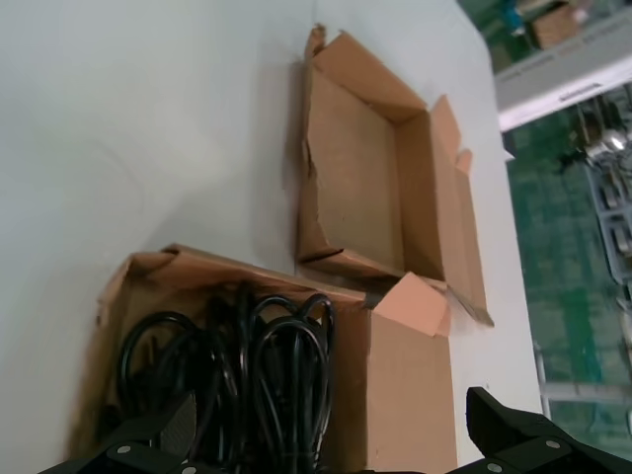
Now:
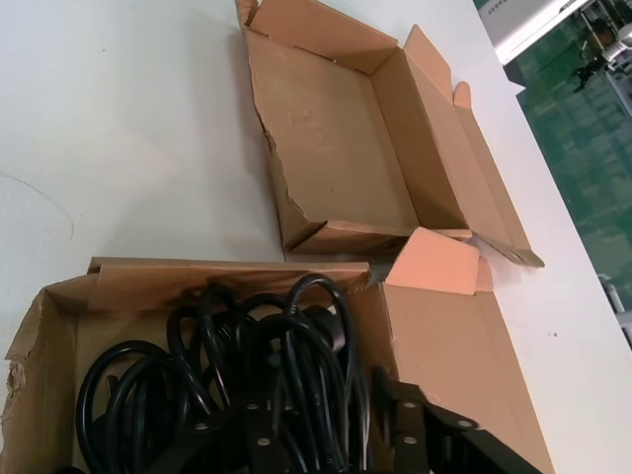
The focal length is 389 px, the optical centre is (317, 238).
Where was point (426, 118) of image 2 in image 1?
[433, 179]
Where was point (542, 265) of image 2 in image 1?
[492, 325]
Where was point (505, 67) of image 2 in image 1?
[503, 134]
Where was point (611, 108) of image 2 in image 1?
[581, 195]
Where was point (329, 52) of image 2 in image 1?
[368, 98]
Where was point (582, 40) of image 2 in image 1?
[572, 129]
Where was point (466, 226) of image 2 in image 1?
[443, 279]
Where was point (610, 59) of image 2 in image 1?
[591, 155]
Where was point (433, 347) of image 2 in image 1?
[395, 372]
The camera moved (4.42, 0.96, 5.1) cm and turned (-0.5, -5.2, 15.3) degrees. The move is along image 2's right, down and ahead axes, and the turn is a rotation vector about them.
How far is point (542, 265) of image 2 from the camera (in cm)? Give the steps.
In image 1: (492, 325)
Lens distortion: small
Corrected for the turn = (492, 325) rotated by (0.5, 5.2, -15.3) degrees = (553, 269)
Disparity in x = 553 - 542 = 11 px
Pixels from centre = 553 - 317 = 236 px
Depth = (focal length · move right - pixels from centre · move ahead) / disparity = (389 · 4.42 - 236 · 5.1) / 11 = (1719.38 - 1203.6) / 11 = 515.78 / 11 = 46.9 cm
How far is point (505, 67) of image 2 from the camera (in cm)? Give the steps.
In image 1: (503, 134)
Lens distortion: small
Corrected for the turn = (503, 134) rotated by (0.5, 5.2, -15.3) degrees = (512, 73)
Disparity in x = 512 - 505 = 7 px, too small to triangulate
Depth ≈ 192.9 cm
